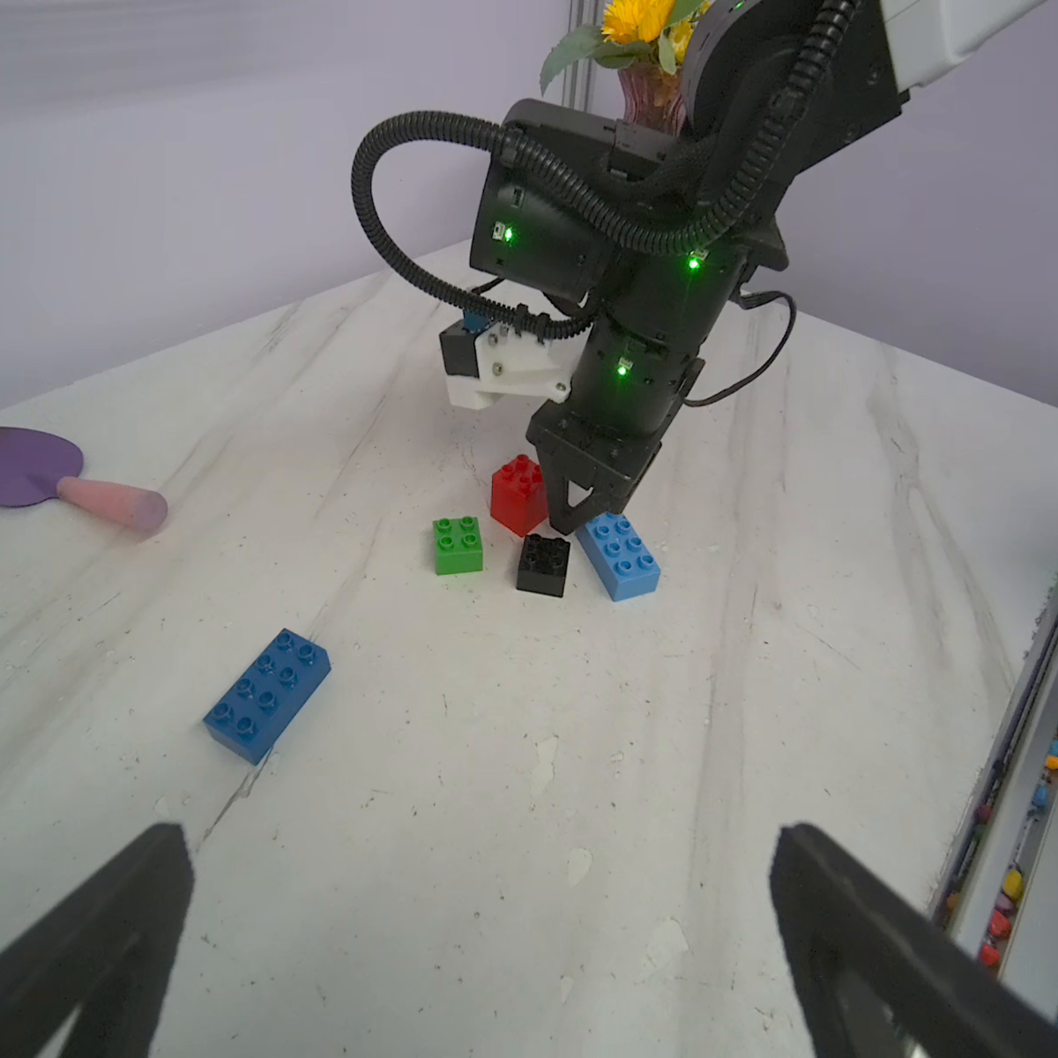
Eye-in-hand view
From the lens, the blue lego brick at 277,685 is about thirteen inches away.
